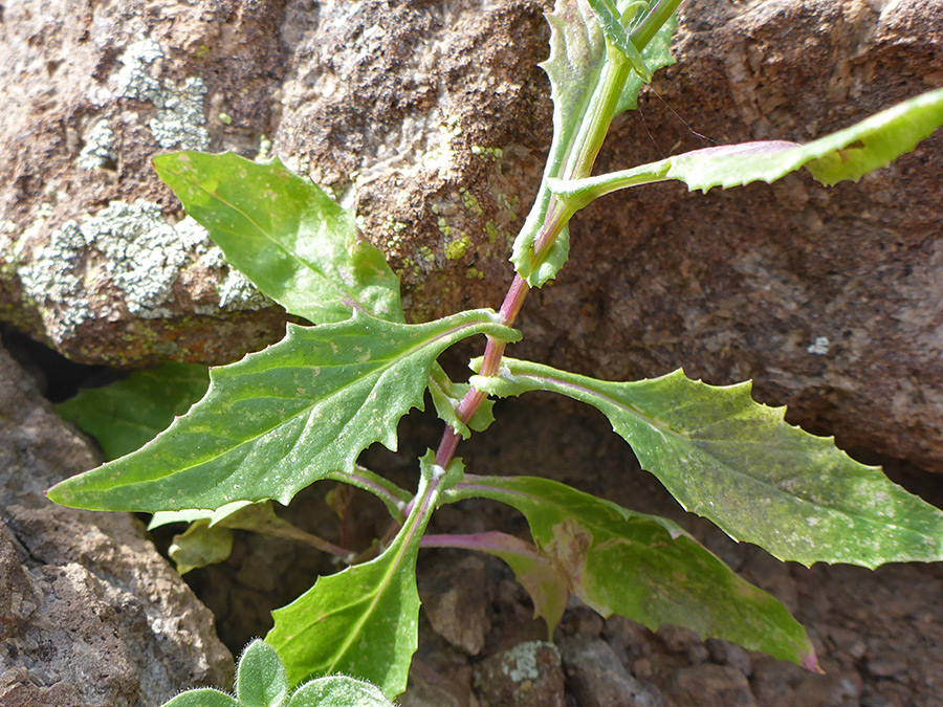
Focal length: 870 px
1. Edge to edge, how wide is the rock located at [458, 602]? Report lengths in millimeters. A rough figure will do. Leave out the unit.
13
2. What length does the green leaf located at [283, 417] have? Report lengths in millimeters. A rough figure will do. Leave out the unit.
71
3. Which is closer: the green leaf located at [283, 417], the rock located at [458, 602]?
green leaf
